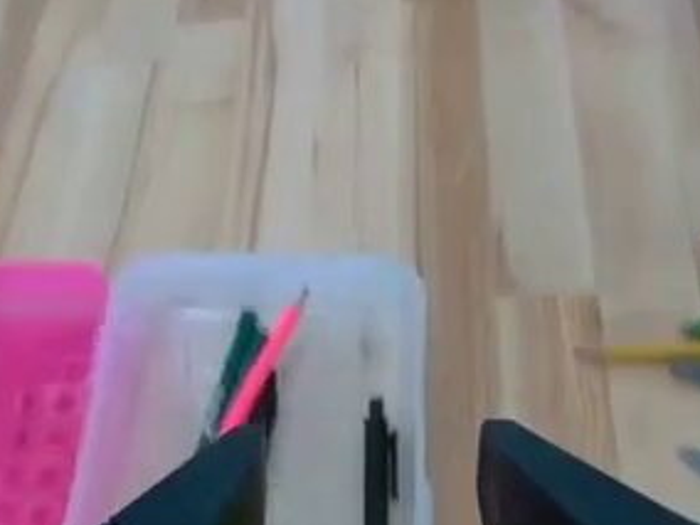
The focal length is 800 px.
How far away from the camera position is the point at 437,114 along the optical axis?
1.390ft

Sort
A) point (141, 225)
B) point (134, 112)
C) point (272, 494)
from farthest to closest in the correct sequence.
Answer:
point (134, 112) > point (141, 225) > point (272, 494)

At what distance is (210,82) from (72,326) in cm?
16.3

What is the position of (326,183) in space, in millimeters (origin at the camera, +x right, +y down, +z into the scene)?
(-12, -39, 406)

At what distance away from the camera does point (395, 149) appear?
1.359 ft

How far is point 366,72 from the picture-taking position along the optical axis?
1.455ft

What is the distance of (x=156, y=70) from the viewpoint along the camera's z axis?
0.460m

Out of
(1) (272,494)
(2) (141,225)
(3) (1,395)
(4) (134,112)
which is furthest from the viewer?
(4) (134,112)

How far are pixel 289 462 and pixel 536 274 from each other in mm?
140

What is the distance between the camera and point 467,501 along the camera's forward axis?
1.034 feet

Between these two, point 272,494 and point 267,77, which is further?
point 267,77

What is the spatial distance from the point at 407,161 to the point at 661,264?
129 millimetres

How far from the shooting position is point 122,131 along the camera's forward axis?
437 mm

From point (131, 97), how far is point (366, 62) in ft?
0.434

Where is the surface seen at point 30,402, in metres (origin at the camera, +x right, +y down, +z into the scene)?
(-0.145, 0.063, 0.349)

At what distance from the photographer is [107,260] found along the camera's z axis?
15.47 inches

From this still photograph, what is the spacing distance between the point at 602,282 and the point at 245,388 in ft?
0.542

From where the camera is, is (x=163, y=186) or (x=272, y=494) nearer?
(x=272, y=494)

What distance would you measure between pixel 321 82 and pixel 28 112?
0.552ft

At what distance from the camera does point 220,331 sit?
359 millimetres

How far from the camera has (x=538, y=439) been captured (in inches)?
3.91

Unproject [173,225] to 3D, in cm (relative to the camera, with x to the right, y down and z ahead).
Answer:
(-8.9, -1.8, 40.0)

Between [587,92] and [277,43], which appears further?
[277,43]
